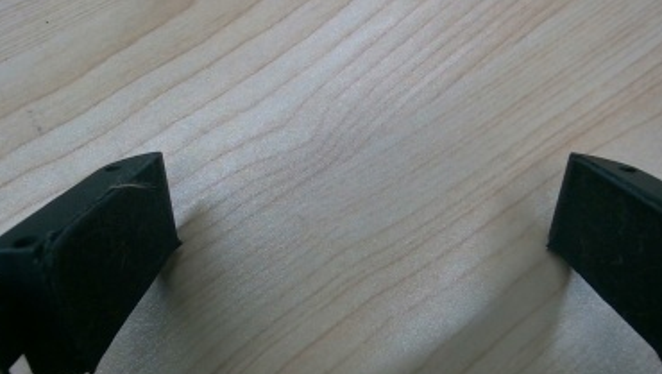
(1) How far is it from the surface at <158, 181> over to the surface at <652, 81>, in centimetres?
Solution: approx. 14.2 centimetres
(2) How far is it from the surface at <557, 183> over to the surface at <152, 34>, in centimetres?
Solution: approx. 12.7 centimetres
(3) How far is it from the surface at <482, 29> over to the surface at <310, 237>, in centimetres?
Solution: approx. 8.6 centimetres
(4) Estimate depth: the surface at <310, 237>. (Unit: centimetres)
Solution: approx. 10.0 centimetres
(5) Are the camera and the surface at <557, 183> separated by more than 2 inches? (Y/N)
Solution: Y
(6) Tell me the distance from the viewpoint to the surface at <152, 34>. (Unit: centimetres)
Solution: approx. 12.1 centimetres
